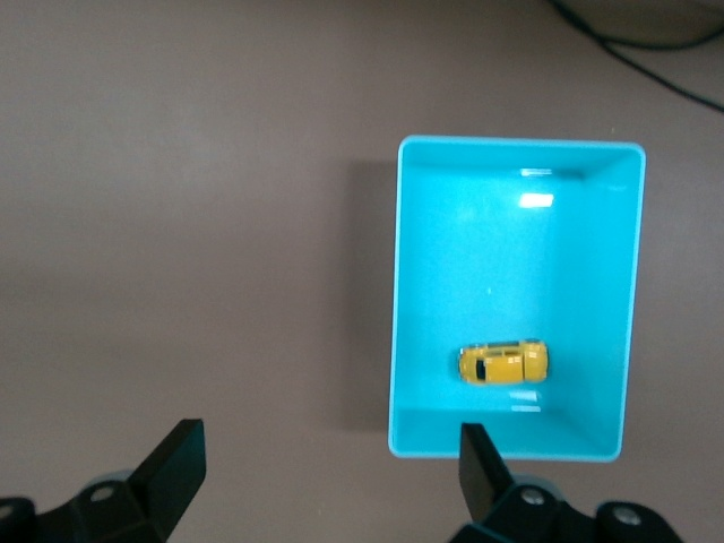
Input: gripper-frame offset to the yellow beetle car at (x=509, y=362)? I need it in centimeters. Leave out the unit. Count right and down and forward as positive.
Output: [18.3, 8.4, 33.8]
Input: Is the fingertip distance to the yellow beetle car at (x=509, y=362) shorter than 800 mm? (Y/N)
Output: Y
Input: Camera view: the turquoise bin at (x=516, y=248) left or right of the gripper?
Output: right
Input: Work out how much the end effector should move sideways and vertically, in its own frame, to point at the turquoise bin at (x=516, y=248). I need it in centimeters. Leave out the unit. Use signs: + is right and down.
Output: [19.8, -4.7]
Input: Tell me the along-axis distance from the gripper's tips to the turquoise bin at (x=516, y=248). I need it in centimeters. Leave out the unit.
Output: 37.2
